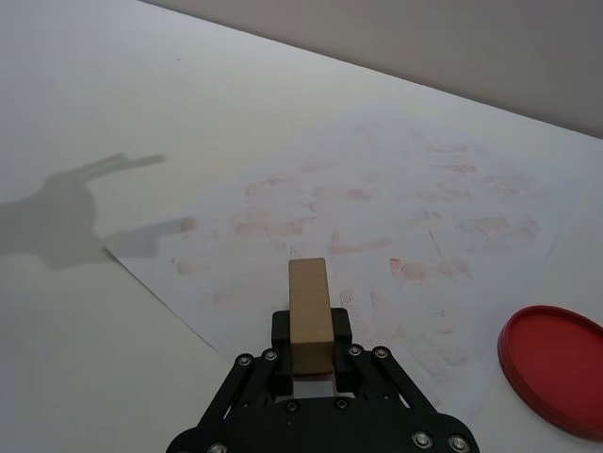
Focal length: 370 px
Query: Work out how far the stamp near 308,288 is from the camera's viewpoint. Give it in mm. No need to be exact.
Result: 172 millimetres
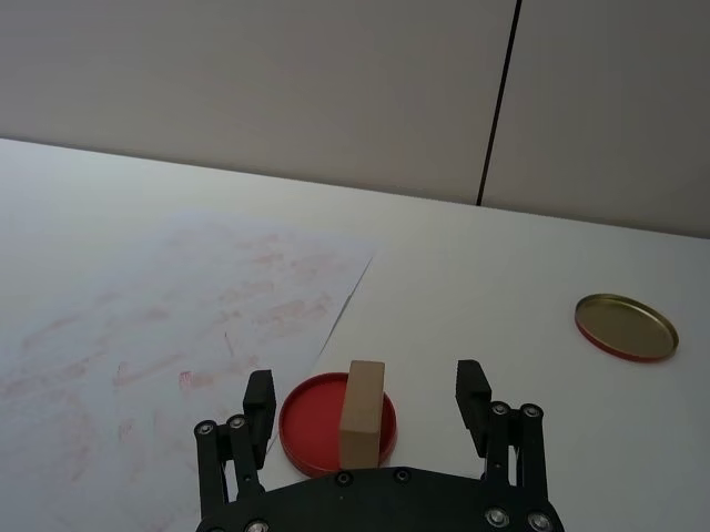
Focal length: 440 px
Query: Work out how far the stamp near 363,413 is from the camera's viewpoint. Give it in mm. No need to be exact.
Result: 199 millimetres
